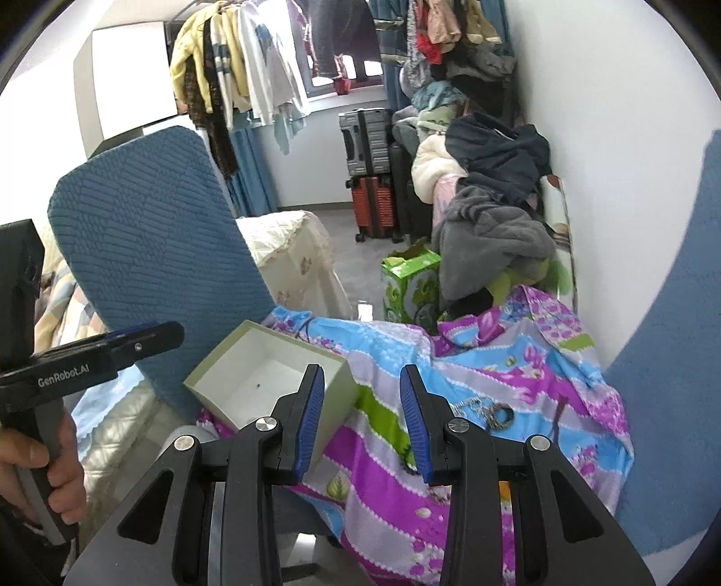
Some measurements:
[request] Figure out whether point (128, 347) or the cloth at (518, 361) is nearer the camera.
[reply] Point (128, 347).
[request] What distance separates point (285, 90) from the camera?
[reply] 1.117 meters.
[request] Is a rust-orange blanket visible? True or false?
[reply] False.
